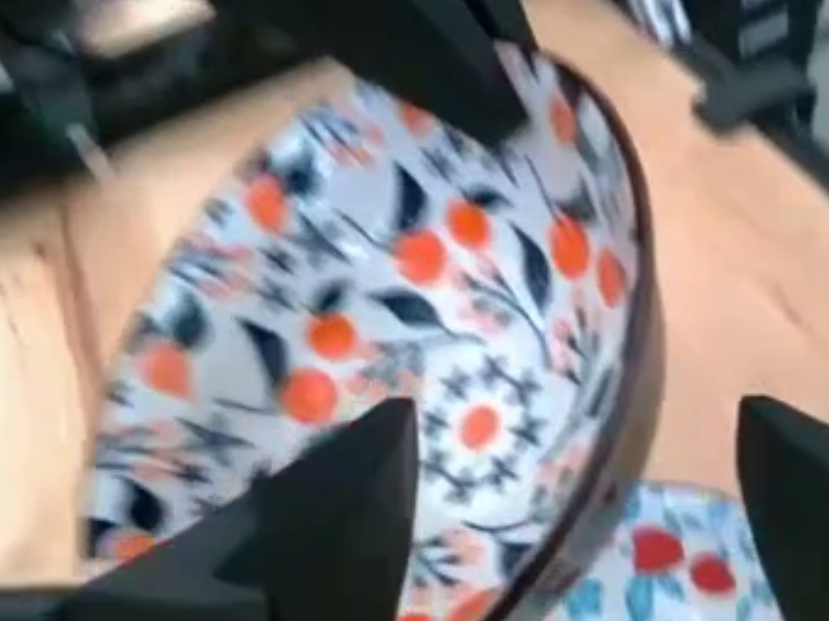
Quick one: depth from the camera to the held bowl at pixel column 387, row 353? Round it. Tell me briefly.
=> Looks like 18 centimeters.
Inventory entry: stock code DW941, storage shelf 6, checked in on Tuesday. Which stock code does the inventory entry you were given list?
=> The stock code listed in the entry is DW941.
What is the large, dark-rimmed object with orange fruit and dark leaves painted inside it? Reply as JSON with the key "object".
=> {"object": "bowl"}
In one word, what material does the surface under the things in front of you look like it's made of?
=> Wood
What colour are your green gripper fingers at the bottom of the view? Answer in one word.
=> Black
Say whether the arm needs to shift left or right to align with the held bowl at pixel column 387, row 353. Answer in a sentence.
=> That's left.
